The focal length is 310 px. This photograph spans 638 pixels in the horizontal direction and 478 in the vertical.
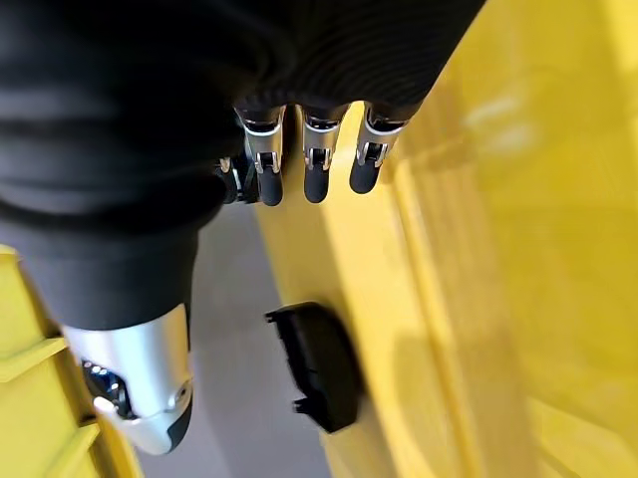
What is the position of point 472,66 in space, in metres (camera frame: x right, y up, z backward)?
(0.103, 0.115, -0.194)

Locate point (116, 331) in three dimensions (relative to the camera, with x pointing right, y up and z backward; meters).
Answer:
(-0.039, -0.016, -0.065)

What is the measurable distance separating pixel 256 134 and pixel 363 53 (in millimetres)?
80

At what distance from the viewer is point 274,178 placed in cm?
17.7

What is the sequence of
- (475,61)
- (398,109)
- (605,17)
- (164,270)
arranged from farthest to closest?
(475,61)
(605,17)
(398,109)
(164,270)

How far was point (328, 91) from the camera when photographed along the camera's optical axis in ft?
0.26

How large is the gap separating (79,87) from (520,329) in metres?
0.27

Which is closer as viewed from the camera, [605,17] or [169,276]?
[169,276]

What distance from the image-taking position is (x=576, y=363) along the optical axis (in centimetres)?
19.9

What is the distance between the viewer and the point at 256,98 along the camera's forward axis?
0.08m

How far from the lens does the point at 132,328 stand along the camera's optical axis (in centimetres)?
6.6

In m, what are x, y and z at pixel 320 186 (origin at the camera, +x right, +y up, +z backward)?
(0.010, 0.039, -0.181)

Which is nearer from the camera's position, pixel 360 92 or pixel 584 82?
pixel 360 92

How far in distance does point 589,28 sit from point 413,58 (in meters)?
0.14

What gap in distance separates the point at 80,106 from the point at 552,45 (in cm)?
21.1

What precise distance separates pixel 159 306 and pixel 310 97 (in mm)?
62

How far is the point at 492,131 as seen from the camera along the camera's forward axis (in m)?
0.20

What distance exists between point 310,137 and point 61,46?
0.384ft

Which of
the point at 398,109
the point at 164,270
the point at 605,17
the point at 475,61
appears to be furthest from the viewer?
the point at 475,61

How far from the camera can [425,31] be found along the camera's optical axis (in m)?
0.07

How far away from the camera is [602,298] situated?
0.17 metres

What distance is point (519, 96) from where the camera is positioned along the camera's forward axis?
7.01 inches

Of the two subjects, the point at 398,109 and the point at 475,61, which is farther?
the point at 475,61
